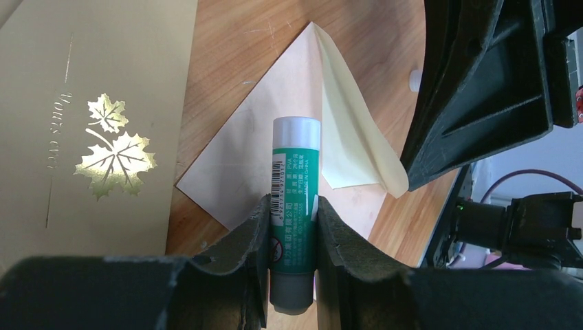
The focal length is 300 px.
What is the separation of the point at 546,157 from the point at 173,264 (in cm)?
79.7

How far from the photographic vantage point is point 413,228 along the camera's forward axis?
0.331 m

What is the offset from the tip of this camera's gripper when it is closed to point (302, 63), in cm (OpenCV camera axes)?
(0.4, -7.4, 1.2)

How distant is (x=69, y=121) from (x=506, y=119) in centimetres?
20.0

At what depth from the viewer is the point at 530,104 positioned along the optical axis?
15.5cm

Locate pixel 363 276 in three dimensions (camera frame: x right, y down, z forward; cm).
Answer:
(1.3, 2.1, 5.6)

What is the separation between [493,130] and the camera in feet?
0.546

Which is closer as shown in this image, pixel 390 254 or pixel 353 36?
pixel 353 36

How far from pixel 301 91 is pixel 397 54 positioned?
0.428 feet

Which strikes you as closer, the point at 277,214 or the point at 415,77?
the point at 277,214

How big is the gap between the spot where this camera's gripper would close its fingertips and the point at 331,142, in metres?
0.058

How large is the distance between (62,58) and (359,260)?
0.326ft

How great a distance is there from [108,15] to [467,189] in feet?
1.712

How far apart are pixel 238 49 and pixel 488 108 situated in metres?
0.132

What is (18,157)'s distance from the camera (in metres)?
0.080

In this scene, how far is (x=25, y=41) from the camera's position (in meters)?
0.078

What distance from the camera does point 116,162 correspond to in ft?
0.320

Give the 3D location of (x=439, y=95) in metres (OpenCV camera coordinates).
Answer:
(0.074, -0.038, 0.154)

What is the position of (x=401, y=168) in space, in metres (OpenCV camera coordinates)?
(0.061, 0.000, 0.172)

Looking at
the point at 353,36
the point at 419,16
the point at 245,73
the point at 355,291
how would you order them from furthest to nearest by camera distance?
the point at 419,16 → the point at 353,36 → the point at 245,73 → the point at 355,291

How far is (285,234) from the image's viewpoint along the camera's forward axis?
111mm

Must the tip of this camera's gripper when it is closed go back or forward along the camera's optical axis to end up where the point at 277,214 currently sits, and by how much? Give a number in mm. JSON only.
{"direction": "back", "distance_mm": 36}

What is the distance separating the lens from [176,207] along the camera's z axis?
0.116 meters

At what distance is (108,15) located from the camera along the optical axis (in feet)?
0.298

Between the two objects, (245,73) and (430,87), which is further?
(430,87)

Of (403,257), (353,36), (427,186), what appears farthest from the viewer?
(427,186)

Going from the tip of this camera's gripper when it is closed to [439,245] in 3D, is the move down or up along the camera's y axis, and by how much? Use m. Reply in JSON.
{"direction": "down", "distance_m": 0.085}
